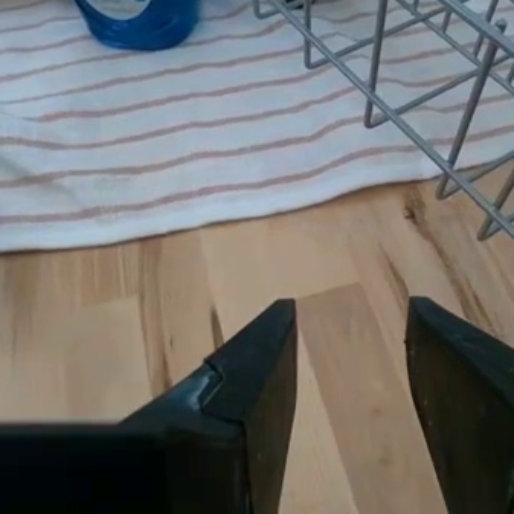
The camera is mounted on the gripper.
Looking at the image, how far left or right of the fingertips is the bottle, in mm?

142 left

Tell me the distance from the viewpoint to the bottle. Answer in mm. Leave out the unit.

363

